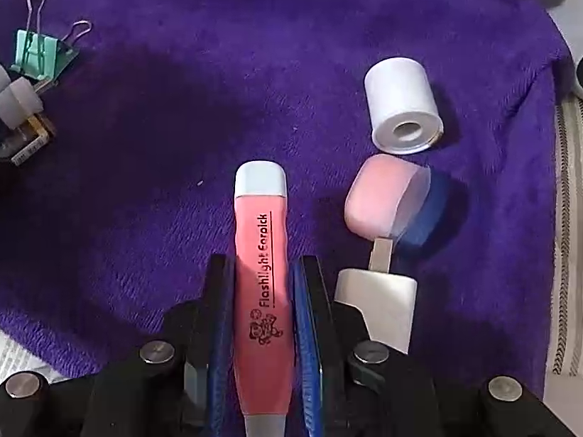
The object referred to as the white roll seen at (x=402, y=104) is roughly 4.2 cm long.
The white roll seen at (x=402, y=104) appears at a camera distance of 16.3 cm.
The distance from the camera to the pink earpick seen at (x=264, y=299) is 11.2 cm.
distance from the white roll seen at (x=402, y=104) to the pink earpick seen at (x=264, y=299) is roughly 9.4 cm
